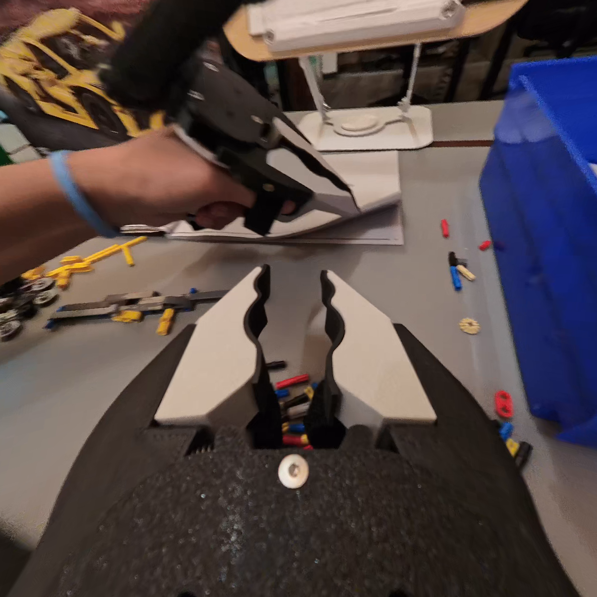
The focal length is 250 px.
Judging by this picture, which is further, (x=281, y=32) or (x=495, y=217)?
(x=281, y=32)

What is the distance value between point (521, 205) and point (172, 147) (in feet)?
0.819

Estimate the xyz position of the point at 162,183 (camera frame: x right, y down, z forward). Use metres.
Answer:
(-0.092, -0.078, 0.170)

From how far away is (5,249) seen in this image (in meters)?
0.185

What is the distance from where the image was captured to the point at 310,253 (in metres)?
0.258

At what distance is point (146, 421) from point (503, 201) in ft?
0.946

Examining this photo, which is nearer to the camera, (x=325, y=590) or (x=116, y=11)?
(x=325, y=590)

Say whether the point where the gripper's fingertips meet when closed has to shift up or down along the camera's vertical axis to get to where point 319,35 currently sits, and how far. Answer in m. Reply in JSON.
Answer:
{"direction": "up", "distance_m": 0.281}

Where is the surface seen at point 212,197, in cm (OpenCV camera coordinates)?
(-6.2, -7.3, 18.1)

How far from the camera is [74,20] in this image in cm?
32.6

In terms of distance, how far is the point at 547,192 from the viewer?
0.495 feet

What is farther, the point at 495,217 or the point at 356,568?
the point at 495,217

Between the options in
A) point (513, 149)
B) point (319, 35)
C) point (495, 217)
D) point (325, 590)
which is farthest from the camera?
point (319, 35)

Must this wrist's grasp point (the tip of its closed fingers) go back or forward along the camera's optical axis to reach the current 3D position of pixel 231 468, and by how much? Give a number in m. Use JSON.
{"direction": "back", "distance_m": 0.102}

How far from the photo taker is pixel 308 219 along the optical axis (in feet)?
0.945

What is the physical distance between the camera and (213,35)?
123mm

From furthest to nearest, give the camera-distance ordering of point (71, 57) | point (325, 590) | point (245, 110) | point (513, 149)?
point (71, 57), point (513, 149), point (245, 110), point (325, 590)

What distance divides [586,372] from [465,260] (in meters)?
0.127

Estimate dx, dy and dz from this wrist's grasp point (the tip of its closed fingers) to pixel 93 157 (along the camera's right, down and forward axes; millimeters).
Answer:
(-140, -82, 20)

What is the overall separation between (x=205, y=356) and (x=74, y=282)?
299mm

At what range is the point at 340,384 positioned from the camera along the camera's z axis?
71 mm

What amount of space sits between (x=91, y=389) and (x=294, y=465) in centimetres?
21.9

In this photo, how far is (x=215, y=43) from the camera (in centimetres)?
33.8

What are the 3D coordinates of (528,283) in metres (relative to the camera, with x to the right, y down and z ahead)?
(0.150, -0.010, 0.163)

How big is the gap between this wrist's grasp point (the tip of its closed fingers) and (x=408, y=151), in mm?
328

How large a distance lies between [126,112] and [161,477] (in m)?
0.544

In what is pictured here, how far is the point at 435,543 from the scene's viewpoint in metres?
0.041
